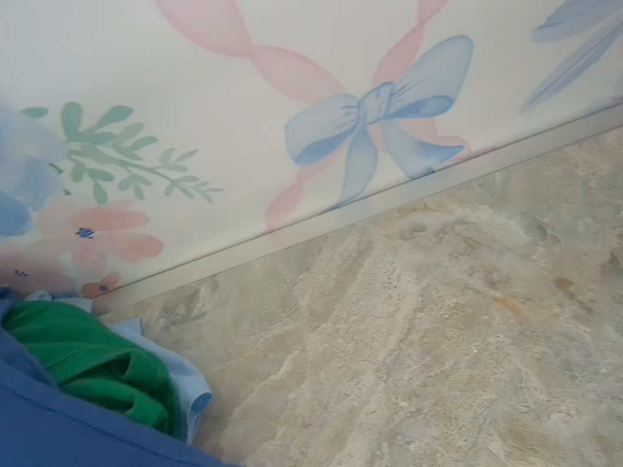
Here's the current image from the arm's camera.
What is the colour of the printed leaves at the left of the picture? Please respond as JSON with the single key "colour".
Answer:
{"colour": "green"}
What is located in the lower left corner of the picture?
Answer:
Crumpled fabric
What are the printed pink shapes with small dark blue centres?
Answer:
Flowers
Looking at this photo, what's the depth of the cloth at x=192, y=396?
Answer:
Around 241 mm.
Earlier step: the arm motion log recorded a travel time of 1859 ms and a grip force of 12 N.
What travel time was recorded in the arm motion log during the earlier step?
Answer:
The recorded travel time was 1859 ms.
